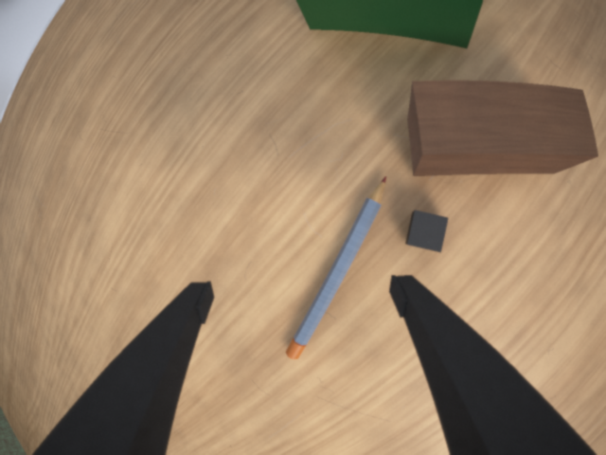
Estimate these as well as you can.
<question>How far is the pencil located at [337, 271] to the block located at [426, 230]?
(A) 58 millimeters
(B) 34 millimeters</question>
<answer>(A) 58 millimeters</answer>
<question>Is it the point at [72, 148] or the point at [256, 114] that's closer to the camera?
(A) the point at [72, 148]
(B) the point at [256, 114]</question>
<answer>(B) the point at [256, 114]</answer>
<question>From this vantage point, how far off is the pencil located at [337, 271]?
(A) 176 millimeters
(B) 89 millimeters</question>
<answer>(A) 176 millimeters</answer>
